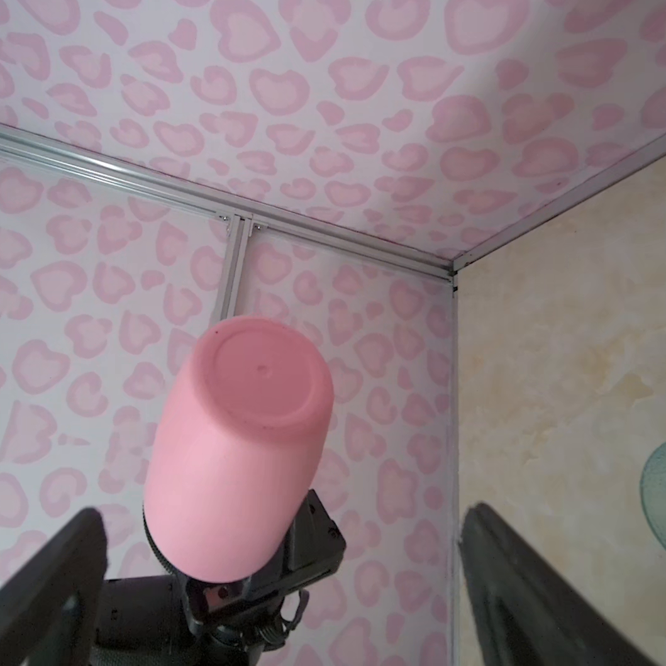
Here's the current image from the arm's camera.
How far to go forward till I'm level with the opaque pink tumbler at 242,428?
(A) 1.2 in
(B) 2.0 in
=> B
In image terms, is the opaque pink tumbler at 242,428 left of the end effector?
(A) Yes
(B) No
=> A
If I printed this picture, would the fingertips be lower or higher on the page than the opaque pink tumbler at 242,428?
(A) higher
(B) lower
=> B
